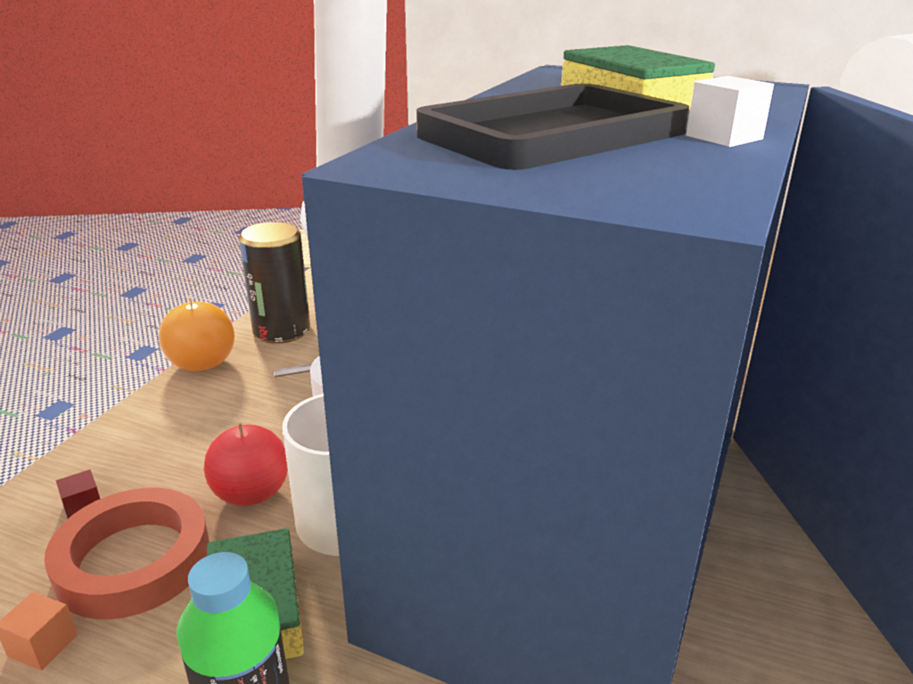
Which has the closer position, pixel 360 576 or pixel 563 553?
pixel 563 553

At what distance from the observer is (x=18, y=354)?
8.598ft

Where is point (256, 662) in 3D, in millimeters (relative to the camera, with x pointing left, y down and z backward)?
(106, 170, -401)

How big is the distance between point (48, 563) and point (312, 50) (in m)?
3.463

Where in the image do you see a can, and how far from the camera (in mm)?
(275, 281), 808 mm

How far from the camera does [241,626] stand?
394 millimetres

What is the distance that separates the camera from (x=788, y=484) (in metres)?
0.602

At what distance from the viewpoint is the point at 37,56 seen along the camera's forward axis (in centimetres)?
348.5

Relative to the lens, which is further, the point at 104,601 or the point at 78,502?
the point at 78,502

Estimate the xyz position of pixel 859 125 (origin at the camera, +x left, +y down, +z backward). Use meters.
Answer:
(-0.262, -0.141, -0.491)

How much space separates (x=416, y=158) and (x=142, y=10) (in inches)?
144.22

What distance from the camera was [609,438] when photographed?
1.106 feet

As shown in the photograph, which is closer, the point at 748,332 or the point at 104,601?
the point at 104,601

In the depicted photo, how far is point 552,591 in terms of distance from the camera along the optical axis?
395 mm

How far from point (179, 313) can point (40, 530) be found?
25.4 centimetres

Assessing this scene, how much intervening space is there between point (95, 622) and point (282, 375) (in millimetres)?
322

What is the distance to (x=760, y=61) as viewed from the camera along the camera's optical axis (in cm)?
103.4

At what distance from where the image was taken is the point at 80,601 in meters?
0.506
